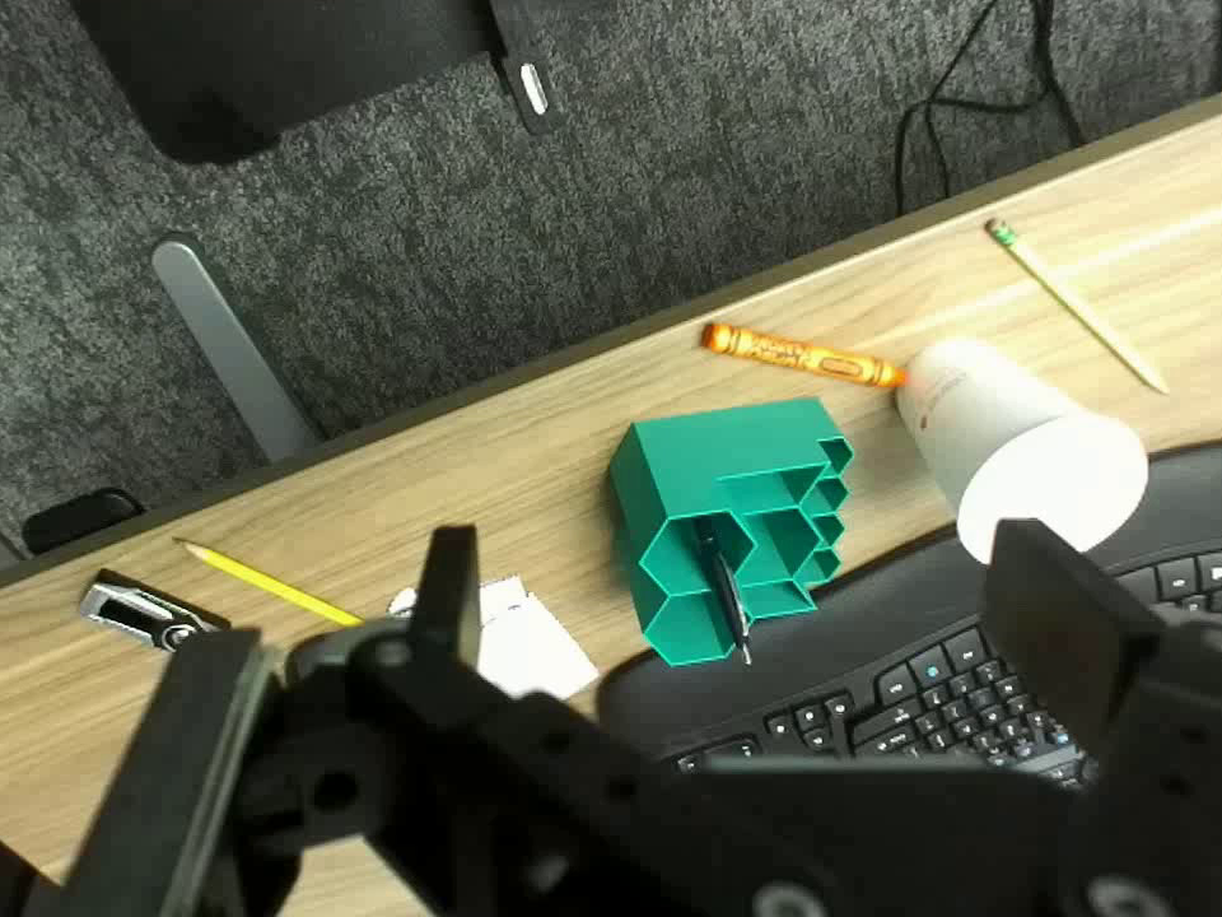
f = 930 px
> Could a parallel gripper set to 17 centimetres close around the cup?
Yes.
